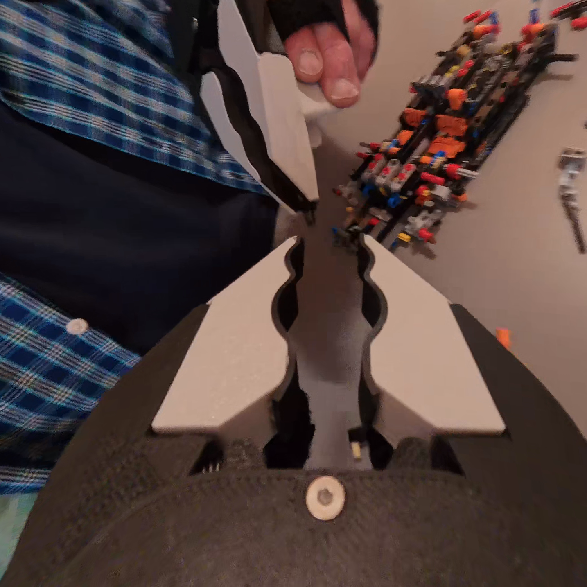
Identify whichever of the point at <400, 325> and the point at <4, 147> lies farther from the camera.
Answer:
the point at <4, 147>
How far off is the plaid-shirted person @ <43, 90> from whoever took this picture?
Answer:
roughly 21.4 cm
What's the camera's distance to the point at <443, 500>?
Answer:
roughly 4.9 cm
